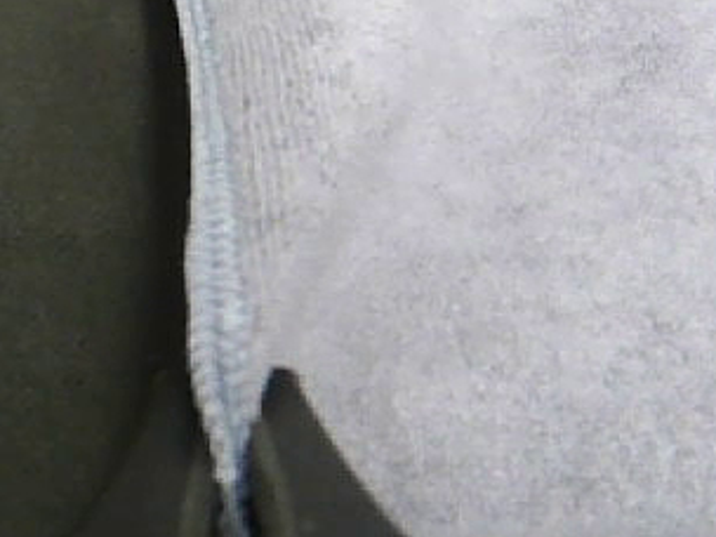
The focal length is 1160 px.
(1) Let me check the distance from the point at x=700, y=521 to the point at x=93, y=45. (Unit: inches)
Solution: about 5.6 inches
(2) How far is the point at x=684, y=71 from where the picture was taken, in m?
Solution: about 0.245 meters
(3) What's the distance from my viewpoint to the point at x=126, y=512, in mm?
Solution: about 89 millimeters
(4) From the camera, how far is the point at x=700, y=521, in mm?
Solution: about 199 millimeters
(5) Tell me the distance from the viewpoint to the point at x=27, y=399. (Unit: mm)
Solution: about 189 millimeters
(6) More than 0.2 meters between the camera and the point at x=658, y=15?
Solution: yep
